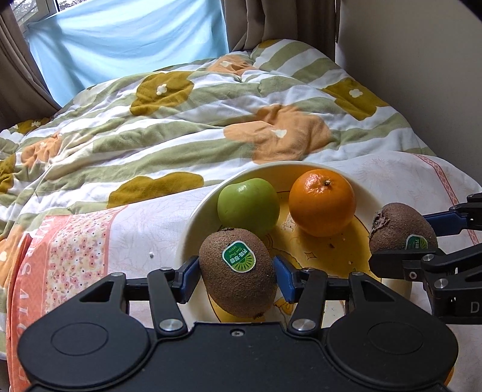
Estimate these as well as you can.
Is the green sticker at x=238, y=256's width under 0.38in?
no

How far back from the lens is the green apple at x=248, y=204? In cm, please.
roughly 18.0cm

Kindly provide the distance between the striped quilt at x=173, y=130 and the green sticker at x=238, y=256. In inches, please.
roughly 22.9in

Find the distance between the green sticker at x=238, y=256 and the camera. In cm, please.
roughly 13.2cm

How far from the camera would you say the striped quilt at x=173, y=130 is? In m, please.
roughly 0.616m

